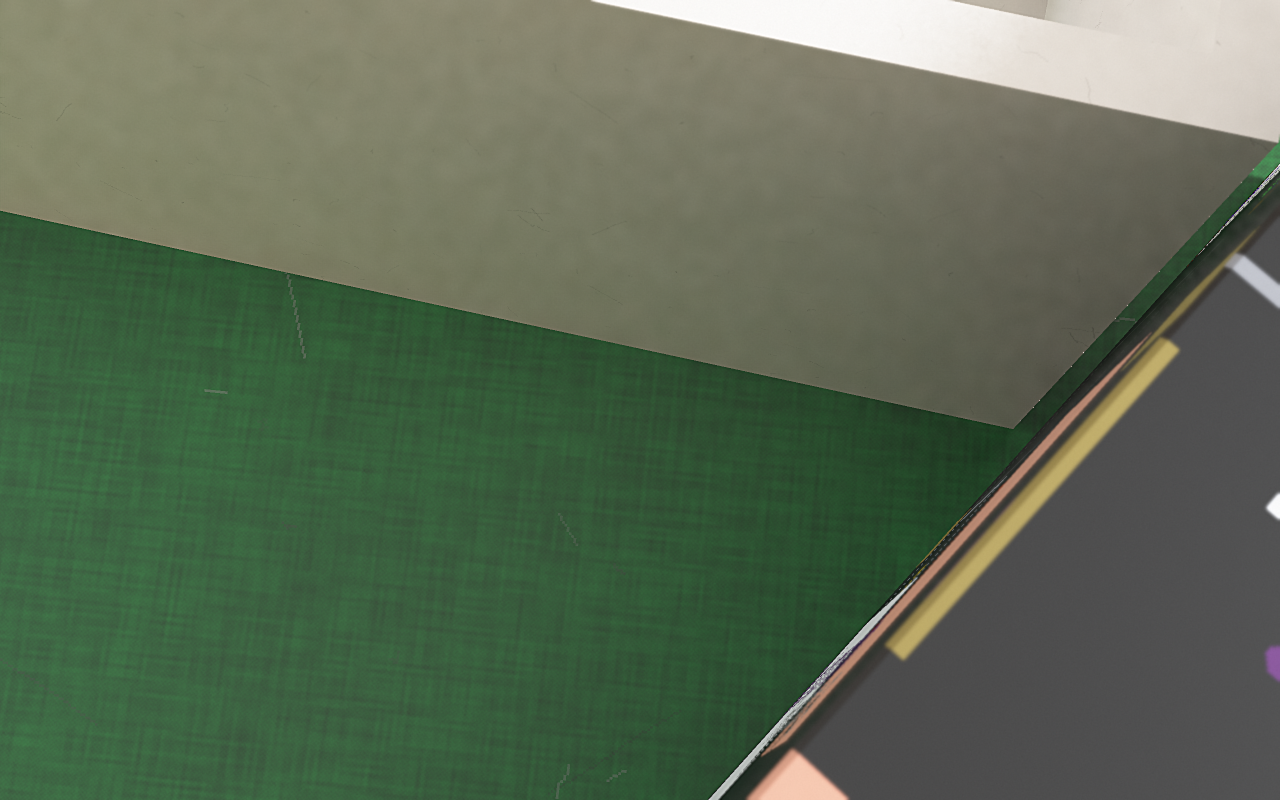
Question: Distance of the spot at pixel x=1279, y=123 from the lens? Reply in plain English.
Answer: I'd say 23.5 cm.

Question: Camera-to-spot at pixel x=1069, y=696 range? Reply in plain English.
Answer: Maybe 19.0 cm.

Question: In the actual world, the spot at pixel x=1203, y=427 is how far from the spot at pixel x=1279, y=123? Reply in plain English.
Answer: Straight line: 5.8 cm.

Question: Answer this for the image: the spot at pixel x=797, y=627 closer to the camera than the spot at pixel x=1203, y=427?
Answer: No.

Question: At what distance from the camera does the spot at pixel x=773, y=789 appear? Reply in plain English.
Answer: 18.8 cm or so.

